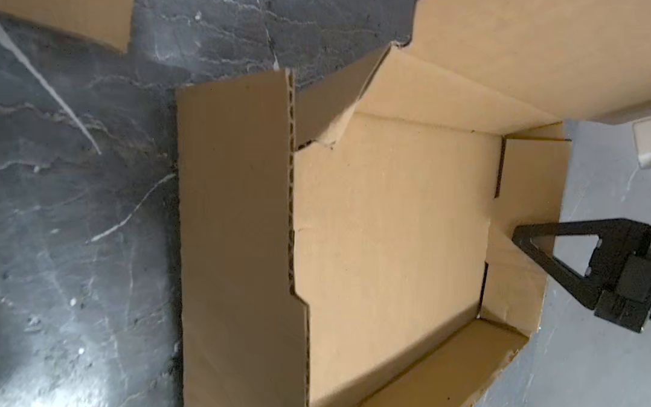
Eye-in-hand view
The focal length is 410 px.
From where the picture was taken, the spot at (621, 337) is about 0.66 m away.
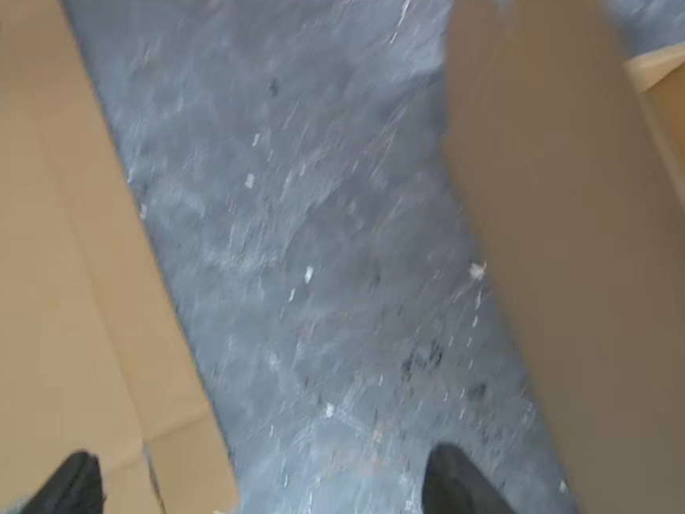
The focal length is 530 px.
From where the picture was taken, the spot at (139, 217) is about 0.33 m away.
